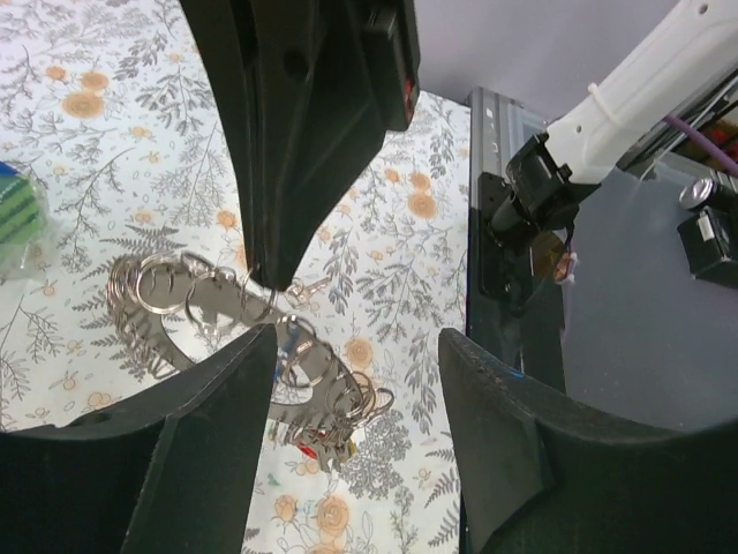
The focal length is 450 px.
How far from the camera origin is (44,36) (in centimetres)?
52.6

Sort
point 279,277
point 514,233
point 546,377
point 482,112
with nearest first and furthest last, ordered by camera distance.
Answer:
point 279,277 → point 546,377 → point 514,233 → point 482,112

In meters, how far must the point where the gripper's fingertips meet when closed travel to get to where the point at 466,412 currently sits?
0.049

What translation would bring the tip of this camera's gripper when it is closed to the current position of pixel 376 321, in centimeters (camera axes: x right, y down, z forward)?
(1.9, 2.4, 32.3)

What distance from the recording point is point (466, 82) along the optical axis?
2.380 feet

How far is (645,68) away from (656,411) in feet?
1.250

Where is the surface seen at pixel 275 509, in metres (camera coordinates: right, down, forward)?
(-0.068, 0.183, 0.360)

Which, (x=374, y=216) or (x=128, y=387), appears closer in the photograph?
(x=128, y=387)

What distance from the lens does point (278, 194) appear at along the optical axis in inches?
6.06

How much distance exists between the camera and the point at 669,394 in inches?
21.43

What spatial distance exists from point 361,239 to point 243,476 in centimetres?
41.8

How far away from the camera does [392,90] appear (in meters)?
0.169

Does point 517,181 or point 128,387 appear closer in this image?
point 128,387

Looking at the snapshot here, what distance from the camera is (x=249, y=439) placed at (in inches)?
4.60

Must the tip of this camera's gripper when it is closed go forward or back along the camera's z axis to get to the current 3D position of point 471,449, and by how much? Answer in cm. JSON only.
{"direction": "back", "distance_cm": 4.2}

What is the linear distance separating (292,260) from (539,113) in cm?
72.7

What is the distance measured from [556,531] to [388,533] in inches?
14.01

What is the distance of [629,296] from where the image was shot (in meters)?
0.607

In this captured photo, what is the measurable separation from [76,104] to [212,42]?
45.9 centimetres

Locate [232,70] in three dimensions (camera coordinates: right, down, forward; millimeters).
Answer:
(-40, -66, 142)

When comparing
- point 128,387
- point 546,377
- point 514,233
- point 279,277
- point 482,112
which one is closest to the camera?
point 279,277

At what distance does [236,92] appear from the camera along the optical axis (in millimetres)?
145

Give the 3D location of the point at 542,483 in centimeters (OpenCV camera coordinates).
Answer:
(2.7, 2.9, 6.5)

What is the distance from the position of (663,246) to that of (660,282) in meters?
0.076

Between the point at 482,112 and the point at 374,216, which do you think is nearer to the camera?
the point at 374,216

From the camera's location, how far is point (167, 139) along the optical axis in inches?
19.92

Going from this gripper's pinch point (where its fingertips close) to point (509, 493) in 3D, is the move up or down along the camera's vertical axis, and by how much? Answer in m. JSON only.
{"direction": "down", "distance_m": 0.020}
